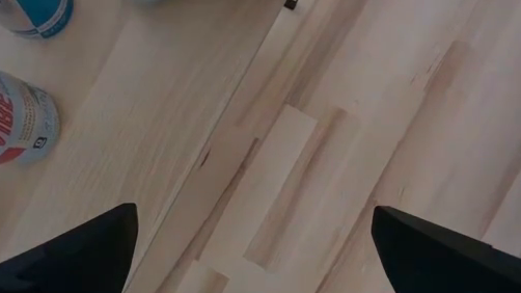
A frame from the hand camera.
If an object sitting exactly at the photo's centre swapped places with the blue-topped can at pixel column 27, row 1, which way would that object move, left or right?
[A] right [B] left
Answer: [B]
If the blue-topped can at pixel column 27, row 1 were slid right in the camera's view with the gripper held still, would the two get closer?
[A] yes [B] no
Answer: [A]
